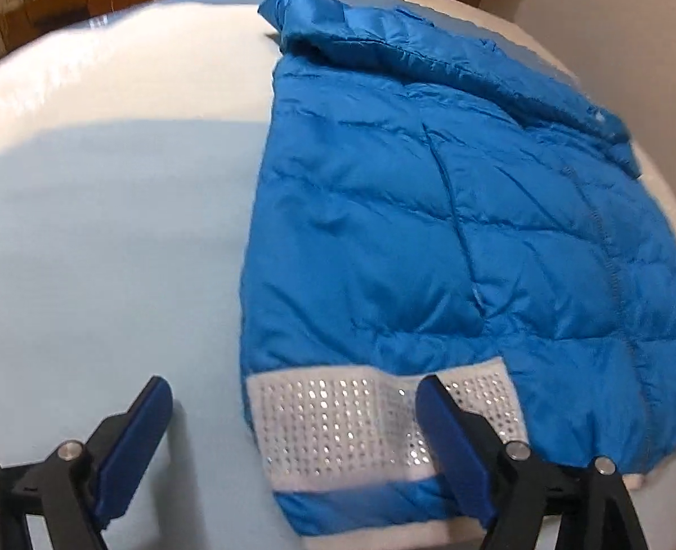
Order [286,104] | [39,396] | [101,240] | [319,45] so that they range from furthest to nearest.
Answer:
[319,45] → [286,104] → [101,240] → [39,396]

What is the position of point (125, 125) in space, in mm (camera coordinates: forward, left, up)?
(198, 149, 111)

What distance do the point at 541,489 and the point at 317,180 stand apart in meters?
0.15

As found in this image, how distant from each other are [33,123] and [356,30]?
293mm

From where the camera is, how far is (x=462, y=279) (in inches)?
5.88

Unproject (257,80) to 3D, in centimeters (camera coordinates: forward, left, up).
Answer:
(24.7, 6.1, 16.0)

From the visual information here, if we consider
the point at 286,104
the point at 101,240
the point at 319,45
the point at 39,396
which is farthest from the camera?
the point at 319,45

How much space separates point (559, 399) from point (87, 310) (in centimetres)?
22.2

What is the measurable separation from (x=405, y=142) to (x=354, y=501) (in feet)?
0.61

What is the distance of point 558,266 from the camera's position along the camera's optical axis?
0.17m

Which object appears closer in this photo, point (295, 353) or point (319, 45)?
point (295, 353)

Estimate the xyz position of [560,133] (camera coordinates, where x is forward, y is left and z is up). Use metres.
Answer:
(0.267, -0.222, 0.138)

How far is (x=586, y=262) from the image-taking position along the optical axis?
0.18 m

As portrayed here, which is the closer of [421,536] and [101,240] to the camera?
[421,536]

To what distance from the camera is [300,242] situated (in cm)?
13.5

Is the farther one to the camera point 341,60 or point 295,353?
point 341,60

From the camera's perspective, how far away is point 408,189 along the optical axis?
171 millimetres

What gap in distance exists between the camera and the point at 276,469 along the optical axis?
0.304ft

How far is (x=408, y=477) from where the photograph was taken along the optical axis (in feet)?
0.32

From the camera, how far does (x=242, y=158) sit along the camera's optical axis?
7.44 inches

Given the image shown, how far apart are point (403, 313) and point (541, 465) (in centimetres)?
8.0

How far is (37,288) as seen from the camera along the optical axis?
0.428ft

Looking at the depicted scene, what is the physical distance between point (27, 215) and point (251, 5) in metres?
0.44
